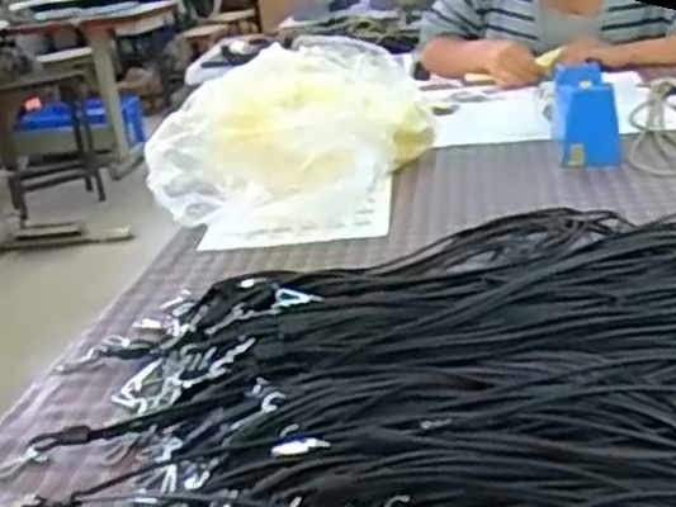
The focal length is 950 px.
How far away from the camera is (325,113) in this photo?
1.122 meters

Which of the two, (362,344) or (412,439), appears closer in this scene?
(412,439)

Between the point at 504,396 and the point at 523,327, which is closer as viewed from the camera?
the point at 504,396

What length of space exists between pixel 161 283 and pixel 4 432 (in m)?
0.286

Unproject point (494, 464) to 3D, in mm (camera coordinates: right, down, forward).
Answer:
(87, 118, 531)

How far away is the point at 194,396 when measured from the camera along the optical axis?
27.23 inches

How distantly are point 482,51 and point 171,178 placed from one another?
0.993 m

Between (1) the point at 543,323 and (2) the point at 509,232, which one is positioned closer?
(1) the point at 543,323

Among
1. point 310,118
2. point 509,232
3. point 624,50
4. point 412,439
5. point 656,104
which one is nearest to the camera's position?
point 412,439

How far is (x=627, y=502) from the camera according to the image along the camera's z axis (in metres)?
0.507

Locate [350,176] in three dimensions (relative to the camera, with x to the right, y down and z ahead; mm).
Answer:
(15, -89, 1102)

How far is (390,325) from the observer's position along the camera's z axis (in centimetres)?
72.9

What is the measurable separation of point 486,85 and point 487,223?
2.439ft

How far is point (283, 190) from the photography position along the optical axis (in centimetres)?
109.5

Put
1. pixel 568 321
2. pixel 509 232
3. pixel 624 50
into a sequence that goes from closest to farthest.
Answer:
pixel 568 321, pixel 509 232, pixel 624 50

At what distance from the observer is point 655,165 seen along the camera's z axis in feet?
3.798

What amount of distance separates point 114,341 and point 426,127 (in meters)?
0.593

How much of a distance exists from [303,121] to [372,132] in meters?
0.082

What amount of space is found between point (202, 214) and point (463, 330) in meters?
0.458

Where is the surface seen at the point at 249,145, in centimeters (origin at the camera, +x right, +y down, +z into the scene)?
(-10.0, -12.2, 106.8)

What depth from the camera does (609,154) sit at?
117.3 centimetres

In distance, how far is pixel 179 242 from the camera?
1089mm

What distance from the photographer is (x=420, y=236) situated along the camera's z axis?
1.032m
